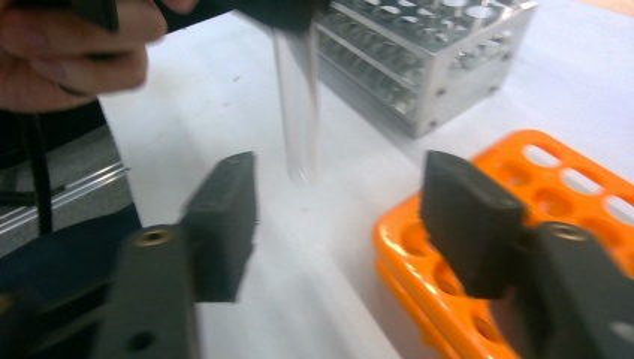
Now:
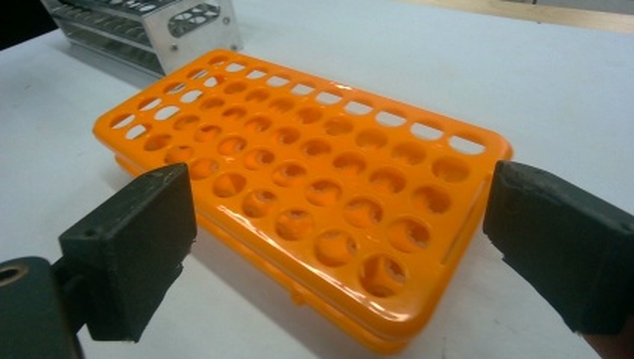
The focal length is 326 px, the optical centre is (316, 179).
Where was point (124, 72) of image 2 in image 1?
[343, 87]
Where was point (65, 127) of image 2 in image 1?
[282, 157]
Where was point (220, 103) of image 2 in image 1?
hidden
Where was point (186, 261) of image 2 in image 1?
out of view
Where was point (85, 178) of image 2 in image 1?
[317, 256]
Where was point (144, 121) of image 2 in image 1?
hidden
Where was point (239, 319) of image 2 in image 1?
out of view
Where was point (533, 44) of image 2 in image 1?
out of view
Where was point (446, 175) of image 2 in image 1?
out of view
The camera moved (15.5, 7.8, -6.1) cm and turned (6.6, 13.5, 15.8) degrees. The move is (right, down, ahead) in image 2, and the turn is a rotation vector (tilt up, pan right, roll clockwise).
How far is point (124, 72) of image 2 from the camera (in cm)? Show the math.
In image 1: (343, 87)
Lens distortion: small
Without the rotation = (343, 87) rotated by (-6.6, -13.5, -15.8) degrees = (246, 132)
Disparity in x = 246 - 124 = 122 px
Pixels from centre = 246 - 316 = -70 px
Depth = (focal length * move right - pixels from centre * move ahead) / disparity = (326 * 15.5 - (-70) * (-6.1)) / 122 = (5053 - 427) / 122 = 4626 / 122 = 37.9 cm
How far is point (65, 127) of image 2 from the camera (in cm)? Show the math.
In image 1: (282, 157)
Lens distortion: small
Without the rotation = (282, 157) rotated by (-6.6, -13.5, -15.8) degrees = (202, 216)
Disparity in x = 202 - 65 = 137 px
Pixels from centre = 202 - 316 = -114 px
Depth = (focal length * move right - pixels from centre * move ahead) / disparity = (326 * 15.5 - (-114) * (-6.1)) / 137 = (5053 - 695.4) / 137 = 4357.6 / 137 = 31.8 cm
